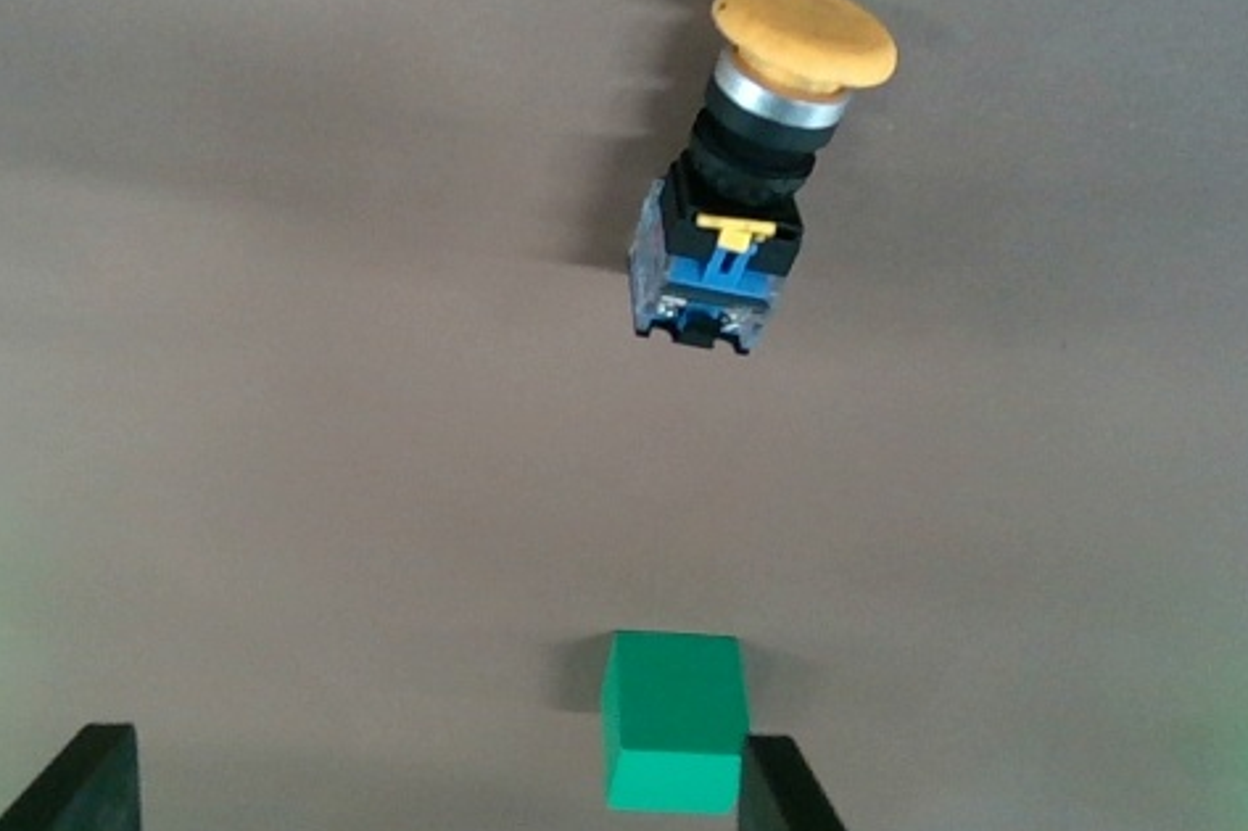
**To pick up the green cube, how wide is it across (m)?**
0.052m.

